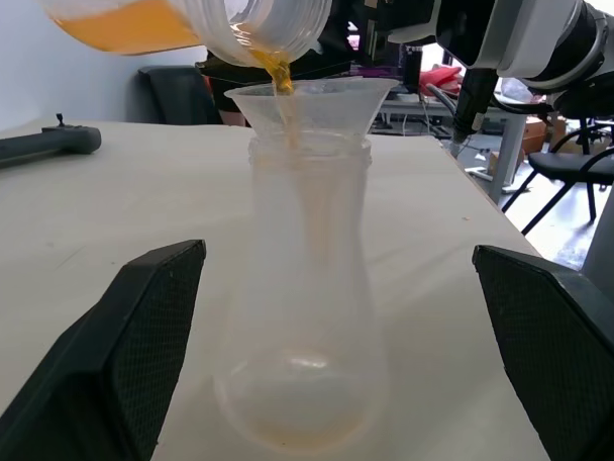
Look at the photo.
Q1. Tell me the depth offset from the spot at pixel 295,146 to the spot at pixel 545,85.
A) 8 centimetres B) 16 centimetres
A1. B)

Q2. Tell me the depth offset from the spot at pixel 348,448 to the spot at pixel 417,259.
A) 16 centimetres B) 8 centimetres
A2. A)

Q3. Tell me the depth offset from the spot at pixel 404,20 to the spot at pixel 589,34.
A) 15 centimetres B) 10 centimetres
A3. B)

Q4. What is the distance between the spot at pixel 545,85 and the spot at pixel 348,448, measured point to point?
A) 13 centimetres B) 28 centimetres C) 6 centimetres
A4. B)

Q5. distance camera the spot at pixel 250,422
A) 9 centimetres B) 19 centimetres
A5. B)

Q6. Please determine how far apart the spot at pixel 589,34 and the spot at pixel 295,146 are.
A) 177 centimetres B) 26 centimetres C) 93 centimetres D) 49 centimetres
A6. B)

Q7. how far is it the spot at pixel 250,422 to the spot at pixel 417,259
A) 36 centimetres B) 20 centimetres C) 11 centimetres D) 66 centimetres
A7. B)

